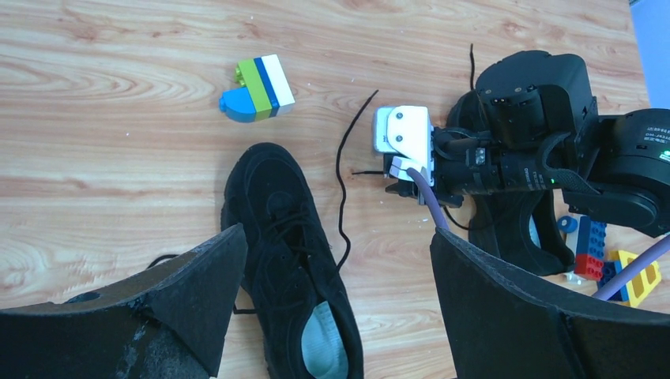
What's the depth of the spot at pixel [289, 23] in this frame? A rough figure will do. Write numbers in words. forty-six centimetres
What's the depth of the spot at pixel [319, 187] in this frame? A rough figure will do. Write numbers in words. forty-three centimetres
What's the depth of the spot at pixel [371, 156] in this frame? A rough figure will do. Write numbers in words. forty-seven centimetres
